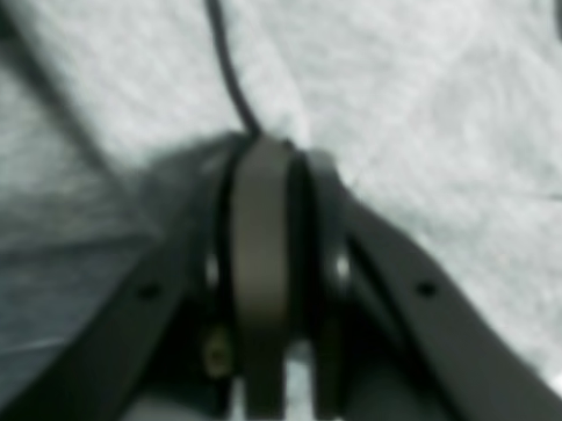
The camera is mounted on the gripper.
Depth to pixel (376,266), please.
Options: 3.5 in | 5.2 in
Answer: 3.5 in
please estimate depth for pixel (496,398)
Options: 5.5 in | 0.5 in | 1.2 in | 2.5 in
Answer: 2.5 in
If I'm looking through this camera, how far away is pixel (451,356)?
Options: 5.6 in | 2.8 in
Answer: 2.8 in
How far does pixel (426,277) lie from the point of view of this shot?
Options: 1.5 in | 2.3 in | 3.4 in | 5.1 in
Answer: 3.4 in
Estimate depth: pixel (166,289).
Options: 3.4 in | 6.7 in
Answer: 3.4 in
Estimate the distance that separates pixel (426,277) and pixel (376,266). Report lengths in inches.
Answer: 0.3 in
